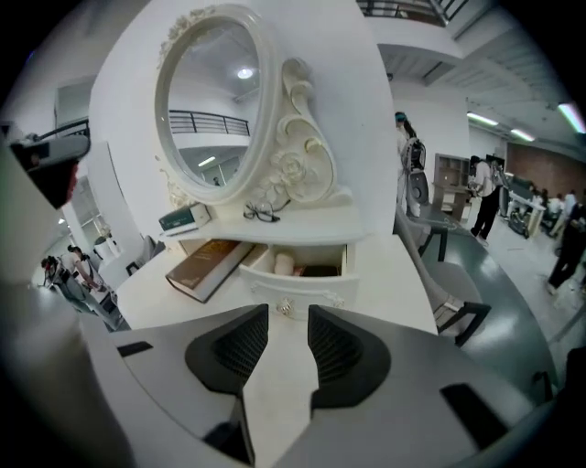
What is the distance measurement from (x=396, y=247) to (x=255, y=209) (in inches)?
14.53

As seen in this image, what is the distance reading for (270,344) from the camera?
0.535ft

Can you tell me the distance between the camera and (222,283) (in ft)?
0.94

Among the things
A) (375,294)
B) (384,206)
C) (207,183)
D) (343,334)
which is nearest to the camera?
(343,334)

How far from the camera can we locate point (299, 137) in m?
0.24

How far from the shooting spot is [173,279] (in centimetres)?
25.1

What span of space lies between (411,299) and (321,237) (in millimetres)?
180

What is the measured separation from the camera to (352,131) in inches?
9.16

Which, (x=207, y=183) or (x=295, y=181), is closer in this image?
(x=295, y=181)

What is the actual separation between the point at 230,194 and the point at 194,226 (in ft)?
0.53

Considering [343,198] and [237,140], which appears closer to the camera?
[343,198]

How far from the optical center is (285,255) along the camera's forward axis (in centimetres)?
27.6

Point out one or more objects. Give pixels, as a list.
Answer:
- small white box-shaped dressing-table drawer (311, 282)

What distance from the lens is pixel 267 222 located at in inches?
11.82

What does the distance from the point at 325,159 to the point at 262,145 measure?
14.1 cm

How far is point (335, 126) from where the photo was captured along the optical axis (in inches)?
9.32

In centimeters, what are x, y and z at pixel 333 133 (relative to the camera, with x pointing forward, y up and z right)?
(24.6, 21.8, 9.1)

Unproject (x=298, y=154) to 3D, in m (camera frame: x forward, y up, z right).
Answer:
(0.264, 0.171, 0.015)
